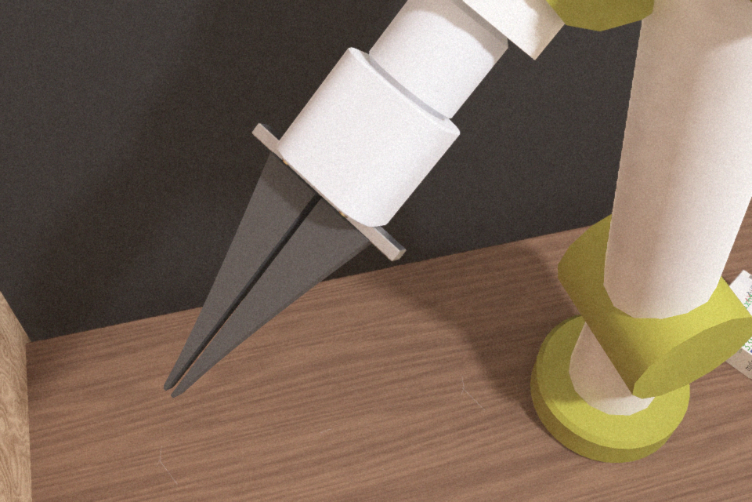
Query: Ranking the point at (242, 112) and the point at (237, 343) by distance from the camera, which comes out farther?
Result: point at (242, 112)
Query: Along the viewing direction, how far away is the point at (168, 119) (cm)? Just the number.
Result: 64.0
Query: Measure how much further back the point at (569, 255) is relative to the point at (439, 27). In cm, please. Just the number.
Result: 23.8
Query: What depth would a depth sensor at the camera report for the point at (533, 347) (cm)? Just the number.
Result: 72.4
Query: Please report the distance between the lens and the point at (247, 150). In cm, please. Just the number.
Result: 68.8
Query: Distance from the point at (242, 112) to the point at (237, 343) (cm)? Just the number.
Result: 28.3
